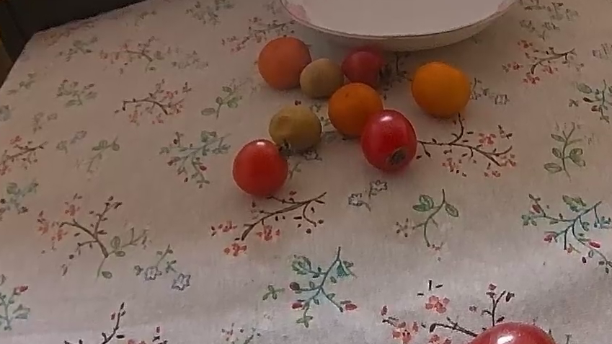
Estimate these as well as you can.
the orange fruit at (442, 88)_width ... 3 cm
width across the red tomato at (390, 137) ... 3 cm
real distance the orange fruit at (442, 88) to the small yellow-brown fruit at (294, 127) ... 9 cm
